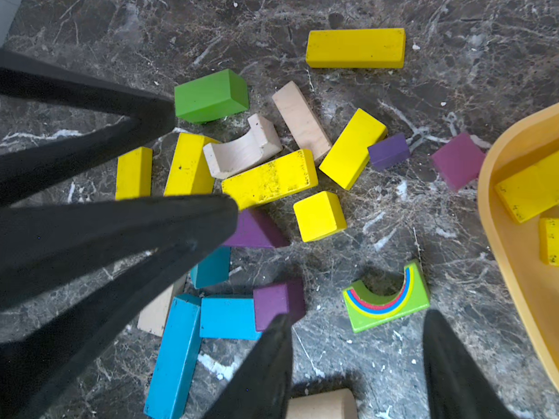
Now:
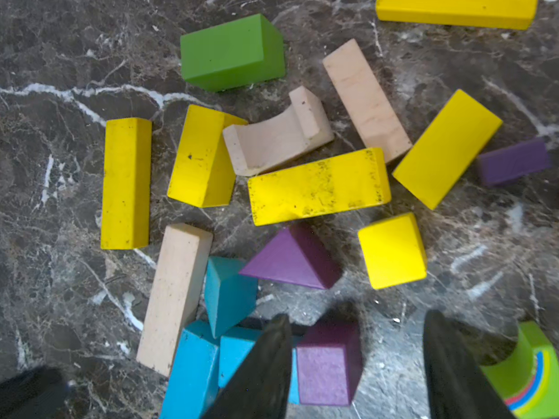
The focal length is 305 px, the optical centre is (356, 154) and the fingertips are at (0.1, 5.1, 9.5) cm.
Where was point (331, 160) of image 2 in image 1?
[276, 160]
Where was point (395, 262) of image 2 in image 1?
[317, 222]
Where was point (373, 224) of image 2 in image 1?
[303, 199]
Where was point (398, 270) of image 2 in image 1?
[319, 227]
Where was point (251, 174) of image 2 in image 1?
[224, 177]
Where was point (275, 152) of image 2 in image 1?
[241, 161]
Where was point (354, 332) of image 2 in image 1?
[298, 284]
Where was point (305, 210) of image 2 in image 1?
[260, 197]
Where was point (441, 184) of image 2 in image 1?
[351, 171]
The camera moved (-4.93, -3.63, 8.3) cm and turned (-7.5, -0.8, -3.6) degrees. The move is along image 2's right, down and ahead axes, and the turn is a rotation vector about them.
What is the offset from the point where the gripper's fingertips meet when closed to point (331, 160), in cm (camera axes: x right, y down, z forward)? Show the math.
Same point in image 1: (276, 160)
Lens distortion: small
With the camera's turn undone = (276, 160) rotated by (7.5, 0.8, 3.6) degrees = (281, 115)
Disparity in x = 281 − 331 = -50 px
Pixels from centre = 281 − 356 = -75 px
Depth = (focal length × move right − pixels from centre × move ahead) ÷ disparity = (305 × (-4.93) − (-75) × 8.3) ÷ (-50) = (-1503.65 − (-622.5)) ÷ (-50) = -881.15 ÷ (-50) = 17.6 cm
Right of the camera = (x − centre x) × depth ÷ focal length = (331 − 356) × 17.6 ÷ 305 = -1.4 cm
Down from the camera = (y − centre y) × depth ÷ focal length = (160 − 154) × 17.6 ÷ 305 = 0.3 cm
From the fingertips = (right, down, depth) − fingertips = (-1.4, 0.3, 17.6) − (0.1, 5.1, 9.5) = (-1.5, -4.8, 8.1) cm
Would the fingertips close on that exact spot? no
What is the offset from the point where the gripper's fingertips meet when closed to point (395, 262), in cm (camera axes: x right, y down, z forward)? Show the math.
Same point in image 1: (317, 222)
Lens distortion: small
With the camera's turn undone = (317, 222) rotated by (7.5, 0.8, 3.6) degrees = (319, 179)
Disparity in y = 179 − 262 = -83 px
Pixels from centre = 179 − 154 = 25 px
Depth = (focal length × move down − pixels from centre × move ahead) ÷ disparity = (305 × (-3.63) − 25 × 8.3) ÷ (-83) = (-1107.15 − 207.5) ÷ (-83) = -1314.65 ÷ (-83) = 15.8 cm
Right of the camera ≈ 2.0 cm
Down from the camera ≈ 5.2 cm
From the fingertips = (right, down, depth) − fingertips = (2.0, 5.2, 15.8) − (0.1, 5.1, 9.5) = (1.9, 0.1, 6.3) cm
Would the fingertips close on that exact spot? no
